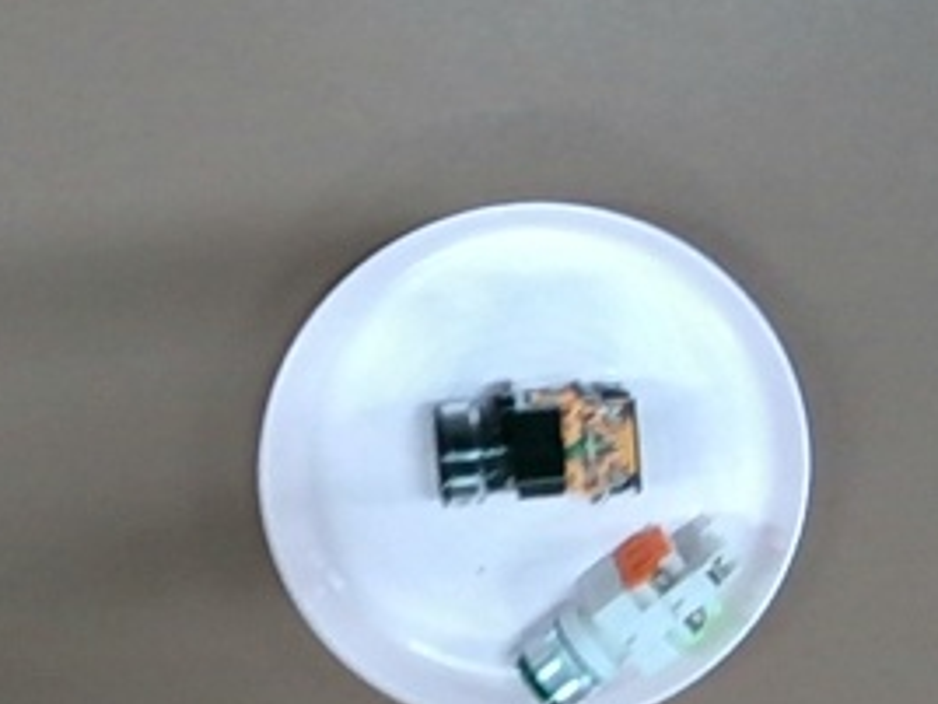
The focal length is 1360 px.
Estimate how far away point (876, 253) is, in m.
0.460
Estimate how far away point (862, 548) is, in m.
0.482
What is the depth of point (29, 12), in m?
0.445
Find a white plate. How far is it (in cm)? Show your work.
Pixel: (418, 593)
Opposite edges: (260, 467), (810, 467)
Size in the image = 810 - 260 = 550 px
Actual size ≈ 18.8 cm
Depth = focal length * actual size / size in the image = 1360 * 18.8 / 550 = 46.5 cm
